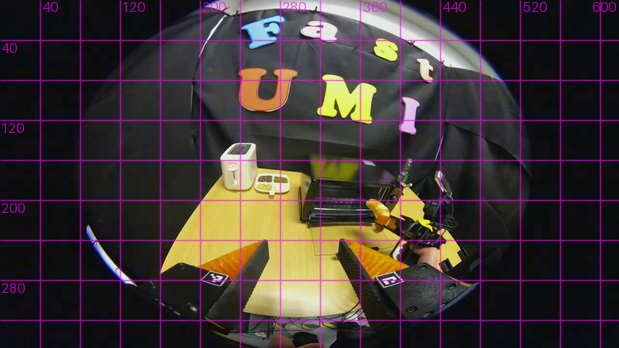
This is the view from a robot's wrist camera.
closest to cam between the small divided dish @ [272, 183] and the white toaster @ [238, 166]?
the white toaster
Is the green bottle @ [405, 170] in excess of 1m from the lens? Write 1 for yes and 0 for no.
0
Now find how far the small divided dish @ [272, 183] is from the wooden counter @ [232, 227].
~0.292m
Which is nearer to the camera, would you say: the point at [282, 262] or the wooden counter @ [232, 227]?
the point at [282, 262]
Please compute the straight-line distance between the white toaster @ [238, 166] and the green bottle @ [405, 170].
~0.820m
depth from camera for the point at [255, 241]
~0.385m
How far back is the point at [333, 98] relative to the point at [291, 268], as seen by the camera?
~0.398m
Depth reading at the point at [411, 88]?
~0.691m
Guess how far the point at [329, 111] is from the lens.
~0.761m
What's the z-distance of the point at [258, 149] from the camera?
~0.795m
